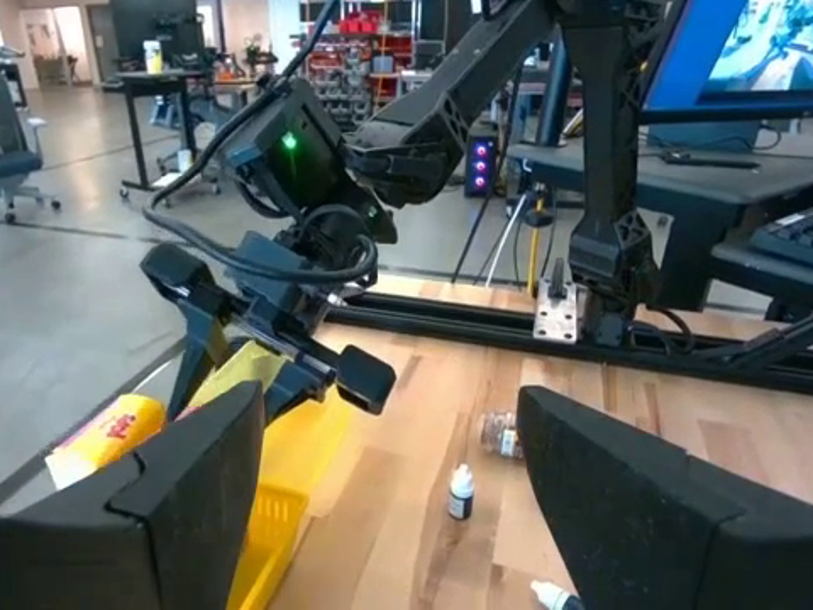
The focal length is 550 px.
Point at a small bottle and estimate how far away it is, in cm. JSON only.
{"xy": [463, 488], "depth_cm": 43.6}
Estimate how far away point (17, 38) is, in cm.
532.9
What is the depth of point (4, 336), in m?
2.491
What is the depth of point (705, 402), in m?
0.573
